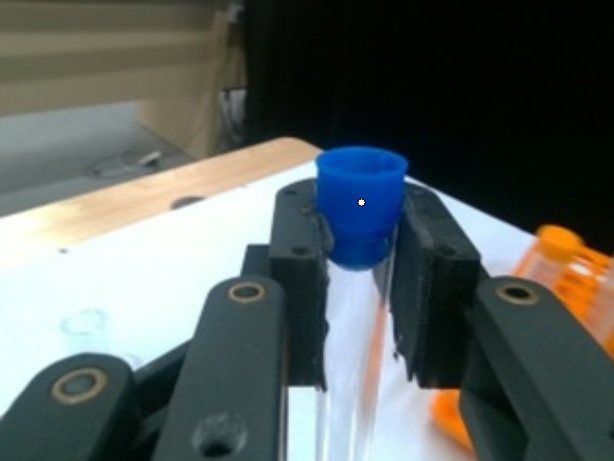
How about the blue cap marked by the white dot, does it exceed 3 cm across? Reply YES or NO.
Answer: NO
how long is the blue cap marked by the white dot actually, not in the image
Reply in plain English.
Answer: It measures roughly 2.5 cm.
